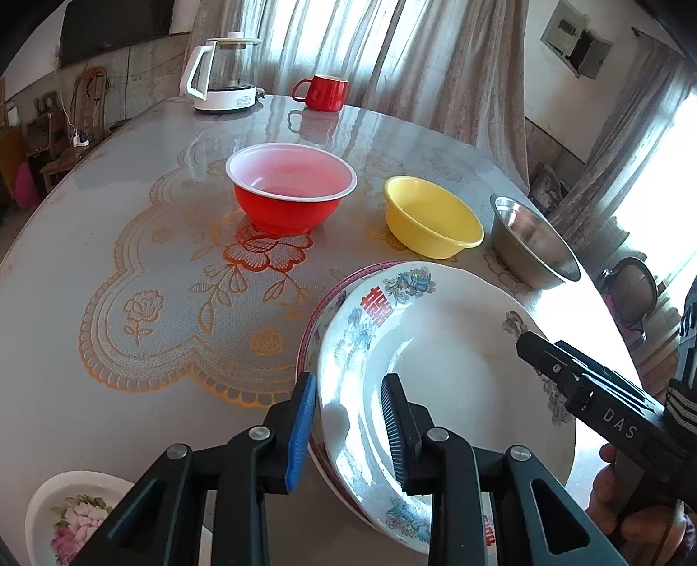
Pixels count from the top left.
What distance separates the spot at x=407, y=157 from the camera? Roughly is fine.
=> 0.46 m or so.
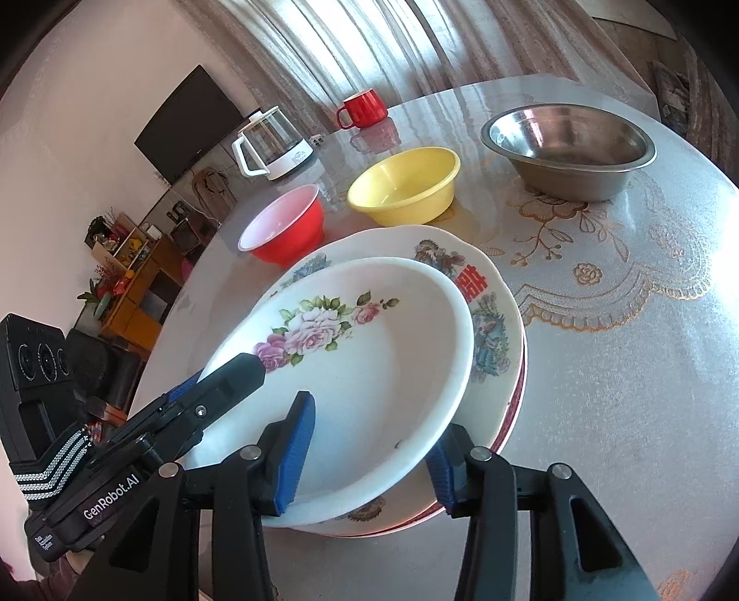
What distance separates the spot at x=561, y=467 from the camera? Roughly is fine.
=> 0.06 m or so.
